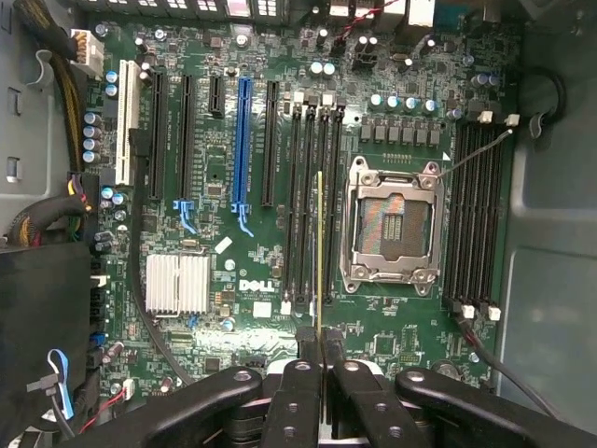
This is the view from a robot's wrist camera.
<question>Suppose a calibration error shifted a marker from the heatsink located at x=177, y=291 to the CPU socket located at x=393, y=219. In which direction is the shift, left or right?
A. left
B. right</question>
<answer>B</answer>
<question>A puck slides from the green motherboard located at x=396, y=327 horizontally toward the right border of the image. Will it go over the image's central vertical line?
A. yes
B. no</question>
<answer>B</answer>
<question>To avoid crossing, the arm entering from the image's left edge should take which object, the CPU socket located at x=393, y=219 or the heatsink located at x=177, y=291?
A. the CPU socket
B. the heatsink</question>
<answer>B</answer>
